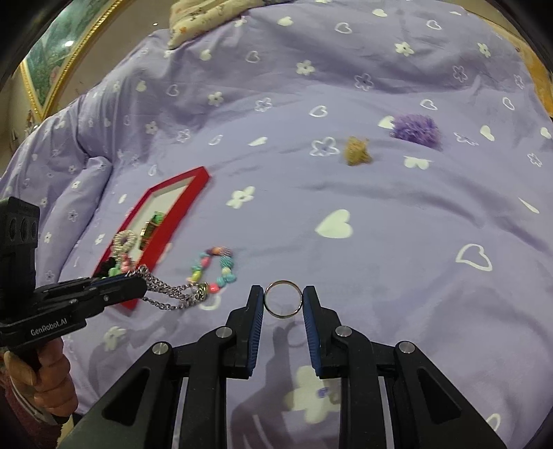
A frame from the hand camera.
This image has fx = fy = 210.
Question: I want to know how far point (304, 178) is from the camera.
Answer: about 10.6 in

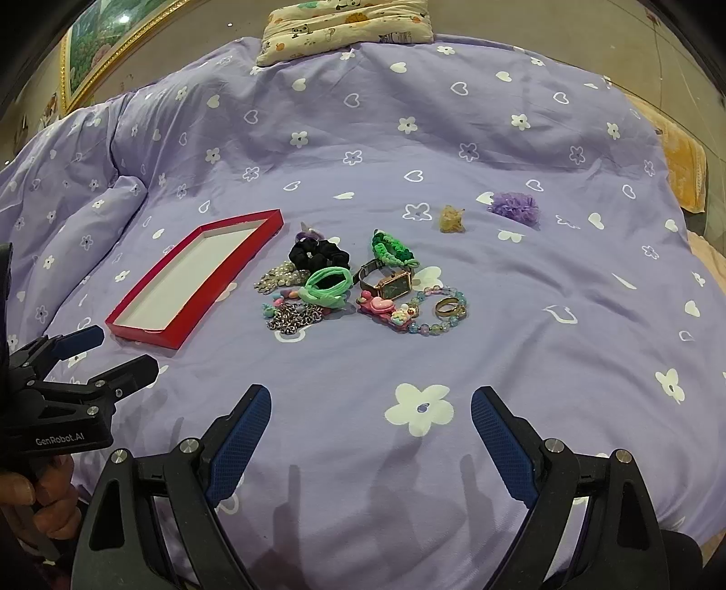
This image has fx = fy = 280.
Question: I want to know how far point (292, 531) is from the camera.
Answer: about 4.5 in

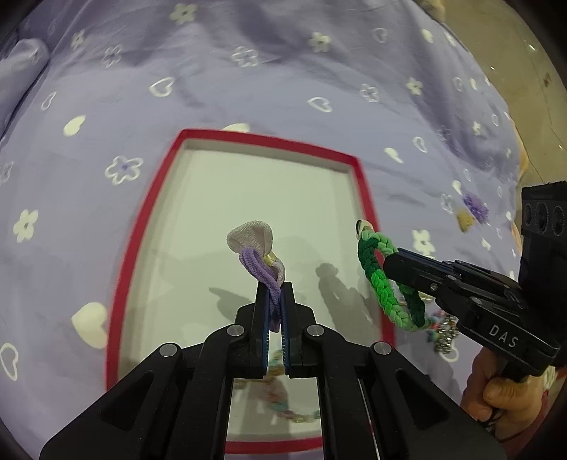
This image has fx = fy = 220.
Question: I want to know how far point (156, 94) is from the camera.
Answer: about 9.0 in

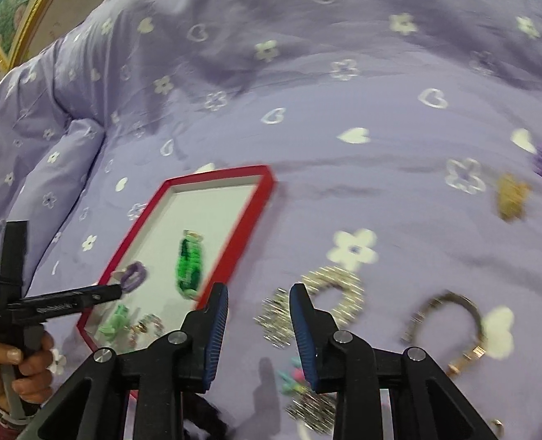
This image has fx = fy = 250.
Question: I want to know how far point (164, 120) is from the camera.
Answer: about 19.2 in

